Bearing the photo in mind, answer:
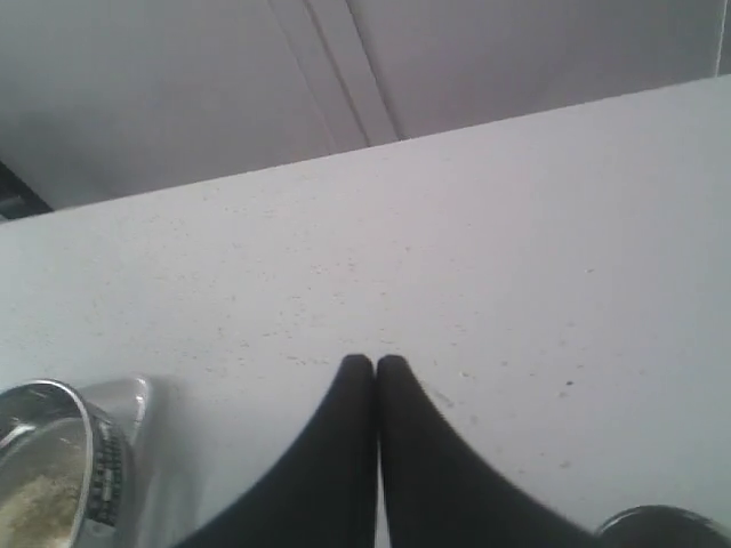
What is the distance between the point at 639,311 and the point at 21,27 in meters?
0.985

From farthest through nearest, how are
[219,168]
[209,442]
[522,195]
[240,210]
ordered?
[219,168], [240,210], [522,195], [209,442]

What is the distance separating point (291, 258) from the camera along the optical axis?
20.23 inches

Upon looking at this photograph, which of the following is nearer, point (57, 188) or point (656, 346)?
point (656, 346)

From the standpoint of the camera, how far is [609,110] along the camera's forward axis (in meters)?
0.508

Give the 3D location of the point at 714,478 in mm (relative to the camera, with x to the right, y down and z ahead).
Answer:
(184, 120, 298)

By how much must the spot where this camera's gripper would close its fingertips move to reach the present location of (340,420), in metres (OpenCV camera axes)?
(-0.003, -0.005, -0.032)

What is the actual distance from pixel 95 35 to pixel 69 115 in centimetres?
21.4

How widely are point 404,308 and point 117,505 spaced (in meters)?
0.233

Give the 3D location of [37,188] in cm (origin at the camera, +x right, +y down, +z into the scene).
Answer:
(-70.2, -13.3, 122.1)

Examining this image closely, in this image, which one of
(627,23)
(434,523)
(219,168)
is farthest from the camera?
(219,168)

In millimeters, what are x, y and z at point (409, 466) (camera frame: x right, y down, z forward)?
(6, 30, 79)

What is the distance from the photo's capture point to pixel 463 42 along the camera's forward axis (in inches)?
28.98

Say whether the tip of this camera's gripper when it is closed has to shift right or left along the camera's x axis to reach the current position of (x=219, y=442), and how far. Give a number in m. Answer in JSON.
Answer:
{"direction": "left", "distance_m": 0.104}

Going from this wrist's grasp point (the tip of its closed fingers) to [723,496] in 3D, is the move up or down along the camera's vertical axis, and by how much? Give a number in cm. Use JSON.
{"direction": "down", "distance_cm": 9.4}

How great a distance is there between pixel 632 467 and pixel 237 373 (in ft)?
0.932

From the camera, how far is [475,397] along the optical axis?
1.215 feet

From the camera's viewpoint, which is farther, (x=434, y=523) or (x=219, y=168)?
(x=219, y=168)

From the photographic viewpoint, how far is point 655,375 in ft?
1.126

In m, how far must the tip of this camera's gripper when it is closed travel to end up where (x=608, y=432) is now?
0.265

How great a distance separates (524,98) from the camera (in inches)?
30.38

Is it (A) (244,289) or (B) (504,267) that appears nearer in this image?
(B) (504,267)

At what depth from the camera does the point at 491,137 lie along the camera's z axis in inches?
21.03

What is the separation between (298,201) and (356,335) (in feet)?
0.604

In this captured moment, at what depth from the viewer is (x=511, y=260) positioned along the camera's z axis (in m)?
0.434

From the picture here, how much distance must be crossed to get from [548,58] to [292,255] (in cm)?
44.2

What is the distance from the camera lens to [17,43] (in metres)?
0.932
